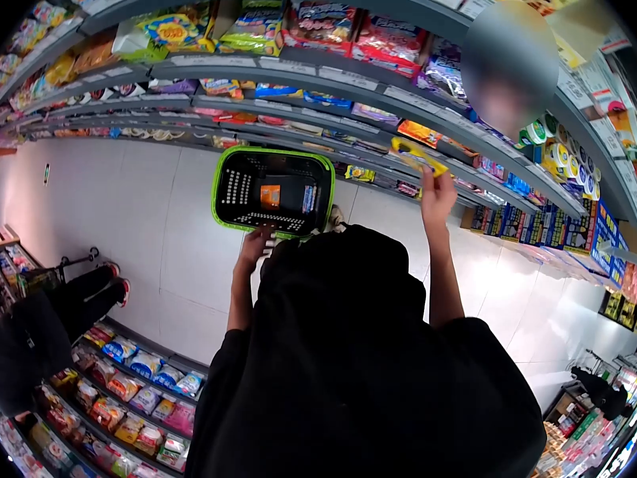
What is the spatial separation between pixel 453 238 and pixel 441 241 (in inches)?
51.42

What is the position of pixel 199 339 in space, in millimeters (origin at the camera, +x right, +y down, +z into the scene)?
(-844, 702, 1476)

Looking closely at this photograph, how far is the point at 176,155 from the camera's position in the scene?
53.80 inches

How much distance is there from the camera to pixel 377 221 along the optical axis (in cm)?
146.5

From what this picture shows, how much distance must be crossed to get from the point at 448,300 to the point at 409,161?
0.296 m

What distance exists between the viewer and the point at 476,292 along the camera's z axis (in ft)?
5.547

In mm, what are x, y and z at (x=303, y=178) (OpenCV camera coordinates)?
(-85, -344, 1361)

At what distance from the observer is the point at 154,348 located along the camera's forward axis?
151.3 cm

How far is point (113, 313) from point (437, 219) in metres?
2.423

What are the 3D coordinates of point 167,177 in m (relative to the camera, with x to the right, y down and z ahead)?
(-1.006, -0.418, 1.377)

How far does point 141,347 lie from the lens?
1.499 metres

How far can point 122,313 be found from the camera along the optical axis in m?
1.539

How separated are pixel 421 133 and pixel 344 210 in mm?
882

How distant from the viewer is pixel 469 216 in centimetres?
128.7

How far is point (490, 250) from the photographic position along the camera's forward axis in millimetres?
1502

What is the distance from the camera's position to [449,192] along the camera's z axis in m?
0.422
